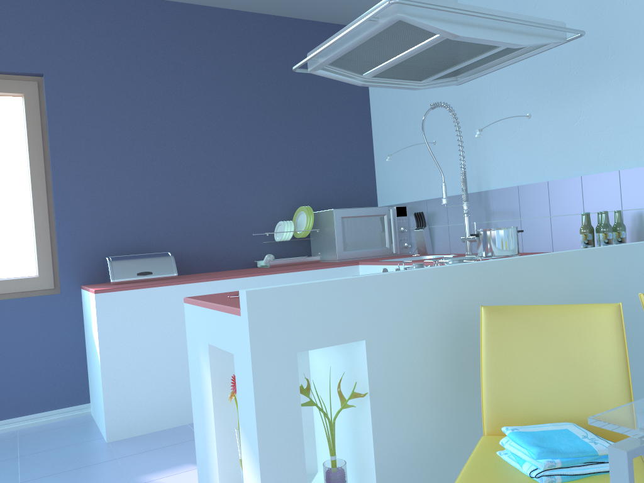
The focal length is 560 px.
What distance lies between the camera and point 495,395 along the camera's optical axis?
145 centimetres

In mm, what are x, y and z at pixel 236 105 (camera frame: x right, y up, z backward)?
(-577, 911, -3748)

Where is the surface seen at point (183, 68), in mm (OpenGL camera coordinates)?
(-887, 1113, -3583)

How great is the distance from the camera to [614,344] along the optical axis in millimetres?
1357

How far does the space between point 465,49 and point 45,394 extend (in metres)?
2.82

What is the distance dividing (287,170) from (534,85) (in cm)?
171

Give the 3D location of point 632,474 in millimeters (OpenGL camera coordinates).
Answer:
(481, -361, -864)

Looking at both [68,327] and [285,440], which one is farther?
[68,327]

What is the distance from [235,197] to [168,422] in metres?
1.51

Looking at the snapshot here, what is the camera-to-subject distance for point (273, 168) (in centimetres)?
387

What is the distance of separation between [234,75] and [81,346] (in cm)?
197

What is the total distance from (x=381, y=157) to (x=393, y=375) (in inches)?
110

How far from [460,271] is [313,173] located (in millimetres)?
2391

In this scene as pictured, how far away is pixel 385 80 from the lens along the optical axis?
235 centimetres

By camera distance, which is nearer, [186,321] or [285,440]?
[285,440]

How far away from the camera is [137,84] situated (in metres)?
3.44

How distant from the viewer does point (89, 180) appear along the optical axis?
329cm

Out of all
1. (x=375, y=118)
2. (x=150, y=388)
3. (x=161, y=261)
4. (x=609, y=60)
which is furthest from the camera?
(x=375, y=118)

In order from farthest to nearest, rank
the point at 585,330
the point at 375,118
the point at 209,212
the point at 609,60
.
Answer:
the point at 375,118
the point at 209,212
the point at 609,60
the point at 585,330

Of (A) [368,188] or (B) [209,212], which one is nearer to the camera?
(B) [209,212]

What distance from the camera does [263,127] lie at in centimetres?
384

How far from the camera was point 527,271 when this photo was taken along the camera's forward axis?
190 centimetres

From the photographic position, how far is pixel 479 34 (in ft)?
6.11
